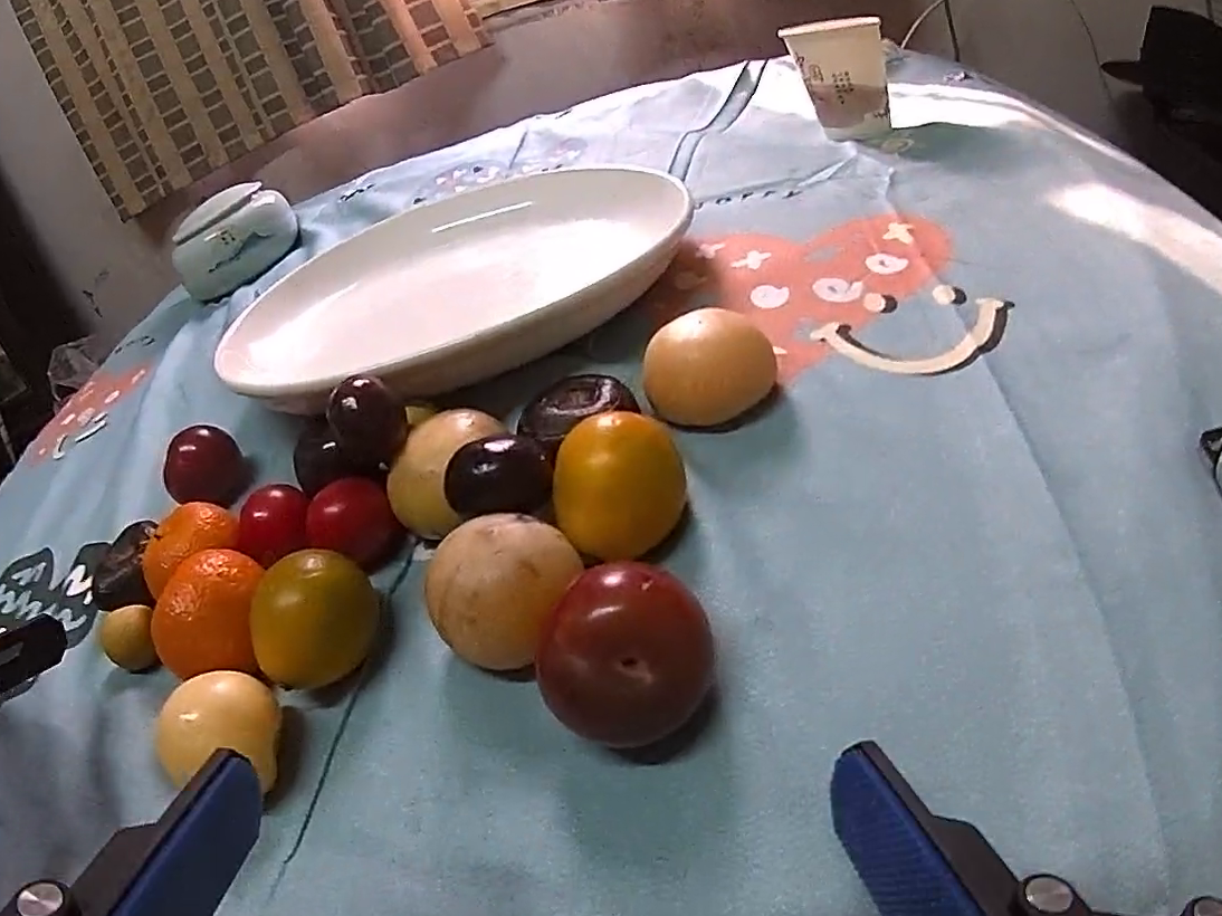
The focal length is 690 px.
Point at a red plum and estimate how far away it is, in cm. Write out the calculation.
Location: (623, 652)
Endpoints: (587, 739), (670, 575)
Size in pixels = sqrt((670 - 587)^2 + (739 - 575)^2) = 184 px
Real size: about 3.9 cm
Depth = focal length * real size / size in pixels = 690 * 3.9 / 184 = 14.6 cm
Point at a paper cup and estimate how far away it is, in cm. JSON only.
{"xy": [838, 78], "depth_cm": 33.7}
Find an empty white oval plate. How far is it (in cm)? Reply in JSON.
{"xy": [445, 284], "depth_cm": 37.2}
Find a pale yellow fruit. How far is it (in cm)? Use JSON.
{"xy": [218, 725], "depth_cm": 16.4}
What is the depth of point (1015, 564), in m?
0.143
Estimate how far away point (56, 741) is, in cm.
22.6
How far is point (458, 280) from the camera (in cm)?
36.9
